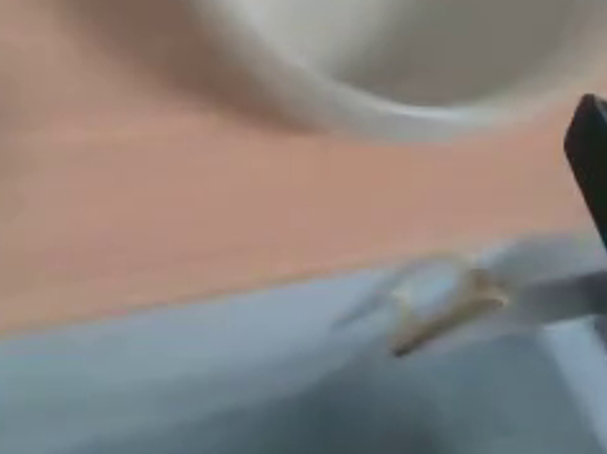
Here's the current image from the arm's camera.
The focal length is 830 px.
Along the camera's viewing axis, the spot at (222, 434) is 40 in out.
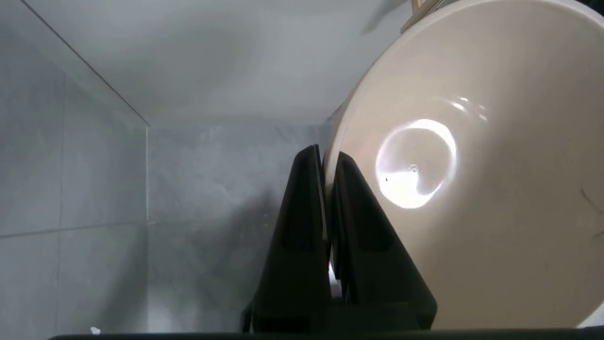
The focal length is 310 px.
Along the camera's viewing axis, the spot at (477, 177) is 7 in out.
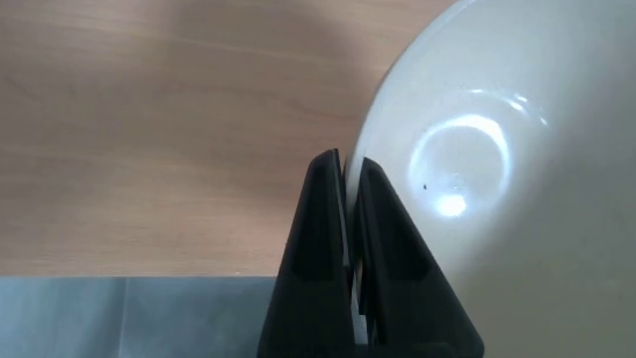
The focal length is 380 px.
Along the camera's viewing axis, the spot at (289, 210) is 10 in out.
